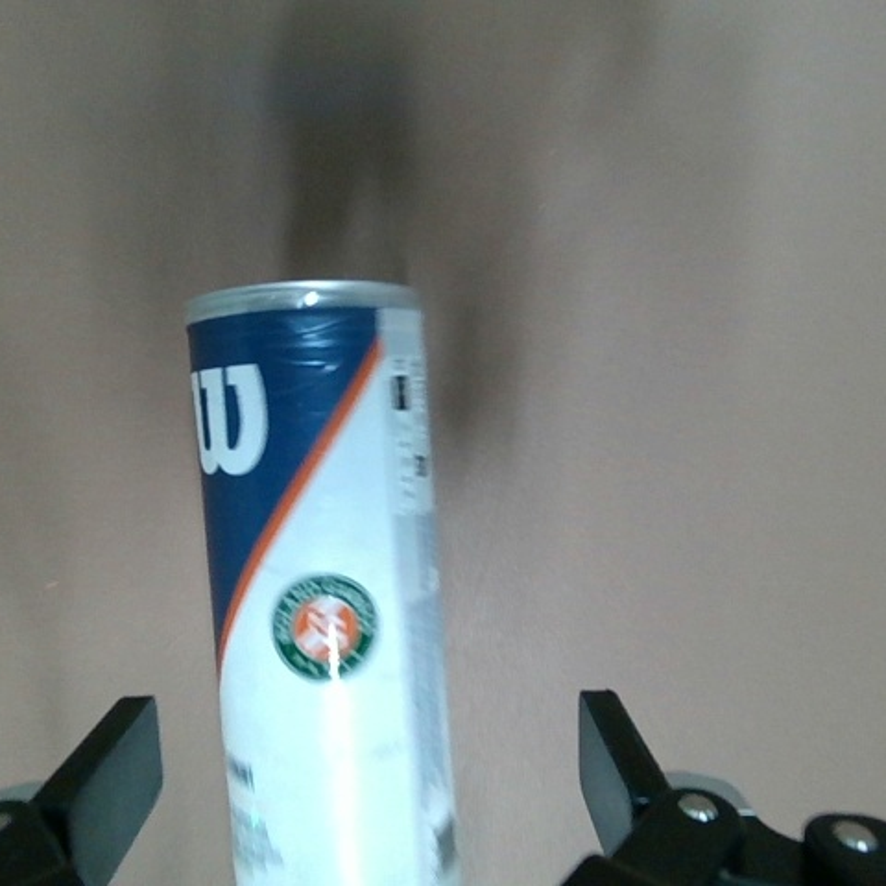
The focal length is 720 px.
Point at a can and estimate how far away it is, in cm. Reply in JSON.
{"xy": [309, 368], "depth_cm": 16.0}
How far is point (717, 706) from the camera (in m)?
0.289
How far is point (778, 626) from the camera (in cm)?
28.3
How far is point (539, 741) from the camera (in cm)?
28.8
